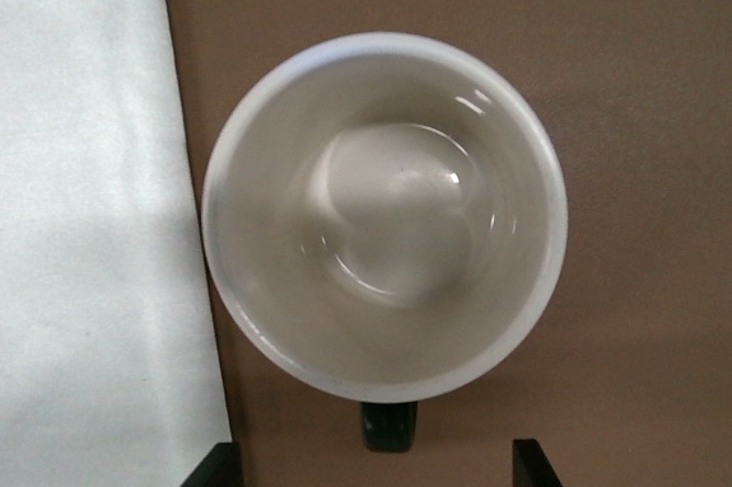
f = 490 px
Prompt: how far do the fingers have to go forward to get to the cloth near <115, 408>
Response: 7.2 centimetres.

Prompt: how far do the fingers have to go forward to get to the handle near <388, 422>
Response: 0.8 centimetres.

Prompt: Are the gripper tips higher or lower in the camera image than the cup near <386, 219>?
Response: Lower.

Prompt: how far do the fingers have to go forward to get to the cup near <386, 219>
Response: 5.3 centimetres.

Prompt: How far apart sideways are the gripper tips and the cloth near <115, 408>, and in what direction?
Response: Left: 13.1 centimetres.

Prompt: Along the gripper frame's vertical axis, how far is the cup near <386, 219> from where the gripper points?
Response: Up: 7.6 centimetres.

